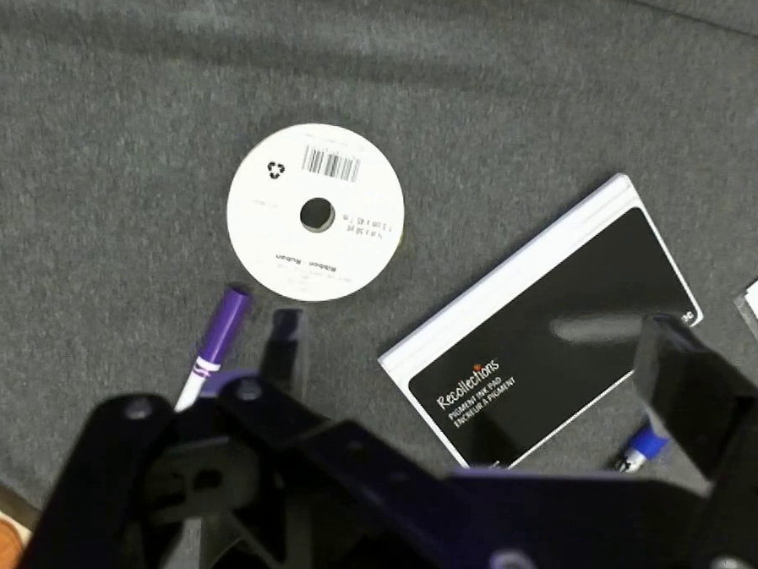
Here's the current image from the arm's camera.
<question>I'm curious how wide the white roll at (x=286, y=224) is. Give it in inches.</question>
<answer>~4.0 inches</answer>
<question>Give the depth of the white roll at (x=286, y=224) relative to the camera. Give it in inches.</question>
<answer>~13.8 inches</answer>
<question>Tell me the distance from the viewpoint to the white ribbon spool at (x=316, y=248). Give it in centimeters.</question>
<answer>~35.8 centimeters</answer>
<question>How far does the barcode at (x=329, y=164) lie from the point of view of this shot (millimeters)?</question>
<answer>~346 millimeters</answer>
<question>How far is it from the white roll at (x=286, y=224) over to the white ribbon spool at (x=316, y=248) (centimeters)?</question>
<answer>~2.2 centimeters</answer>
